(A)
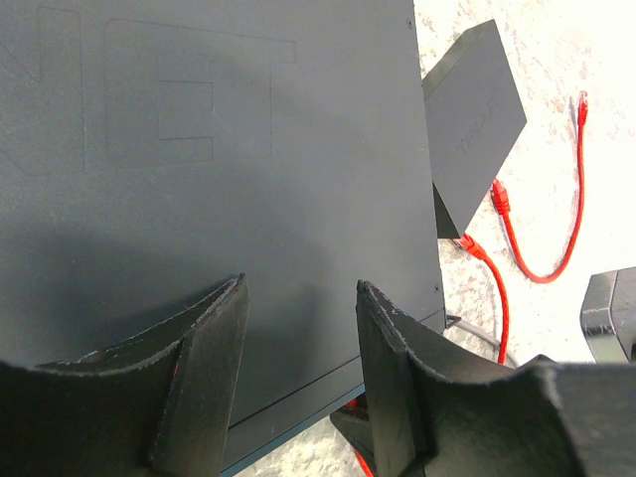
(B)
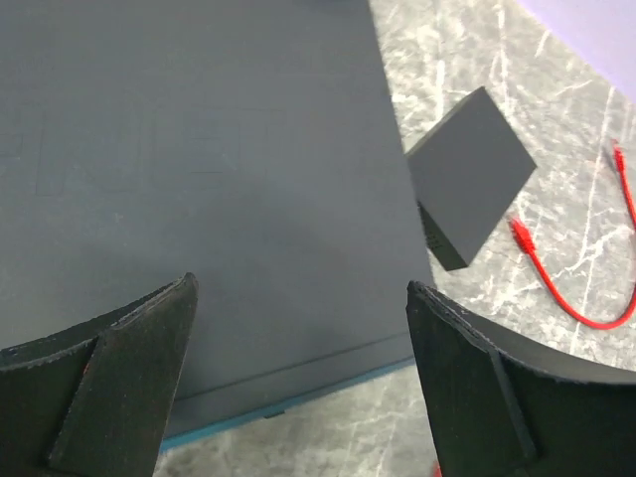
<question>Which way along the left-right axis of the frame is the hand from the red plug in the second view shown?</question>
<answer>Left.</answer>
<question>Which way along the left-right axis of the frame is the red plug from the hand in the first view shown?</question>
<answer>Right.</answer>
